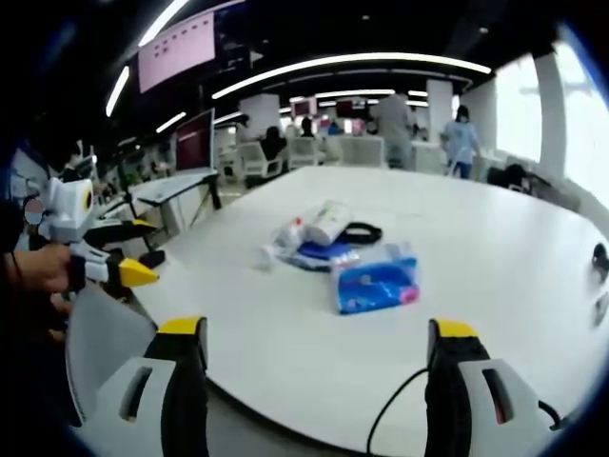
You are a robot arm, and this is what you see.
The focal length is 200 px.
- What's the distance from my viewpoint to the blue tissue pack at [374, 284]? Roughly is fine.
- 30 cm
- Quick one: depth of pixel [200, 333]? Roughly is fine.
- 8 cm
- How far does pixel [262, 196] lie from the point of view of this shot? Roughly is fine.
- 80 cm
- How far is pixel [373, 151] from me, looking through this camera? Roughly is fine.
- 184 cm
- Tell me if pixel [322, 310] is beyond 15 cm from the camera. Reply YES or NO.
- YES
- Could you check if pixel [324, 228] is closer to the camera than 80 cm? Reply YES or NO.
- YES
